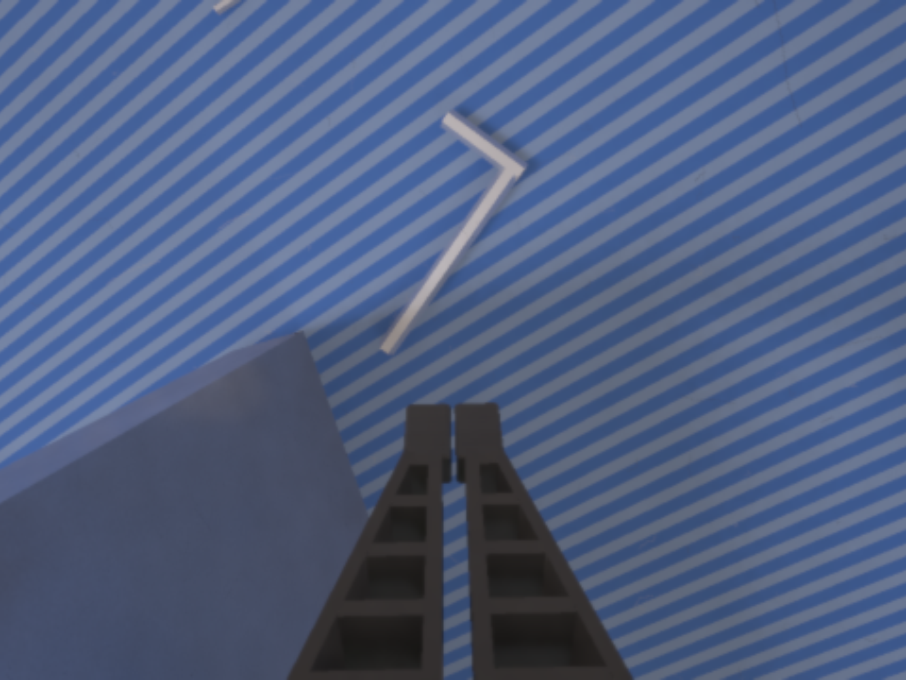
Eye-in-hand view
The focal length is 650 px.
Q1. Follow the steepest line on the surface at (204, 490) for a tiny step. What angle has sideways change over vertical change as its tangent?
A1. 0 degrees

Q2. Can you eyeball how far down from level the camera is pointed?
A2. 74 degrees

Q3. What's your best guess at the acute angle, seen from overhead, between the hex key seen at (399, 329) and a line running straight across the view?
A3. 55 degrees

